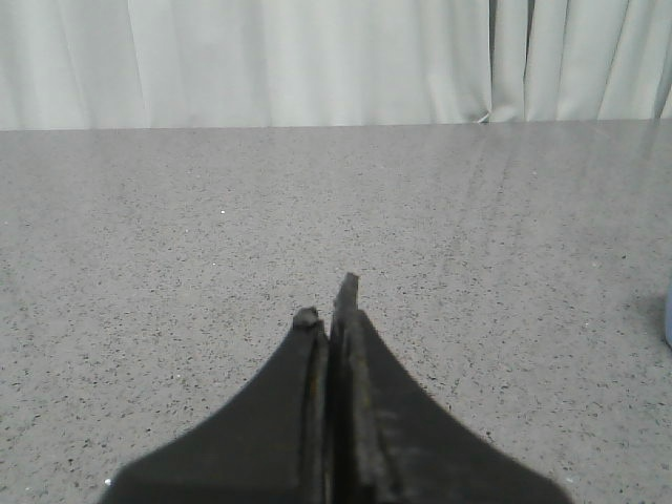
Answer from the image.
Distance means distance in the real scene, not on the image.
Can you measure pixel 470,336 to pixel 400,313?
5.6 cm
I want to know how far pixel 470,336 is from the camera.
38.4 cm
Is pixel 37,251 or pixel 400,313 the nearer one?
Pixel 400,313
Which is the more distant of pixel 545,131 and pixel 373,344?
Pixel 545,131
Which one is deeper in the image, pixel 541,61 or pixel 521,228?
Pixel 541,61
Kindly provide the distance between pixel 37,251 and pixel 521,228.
47.1 cm
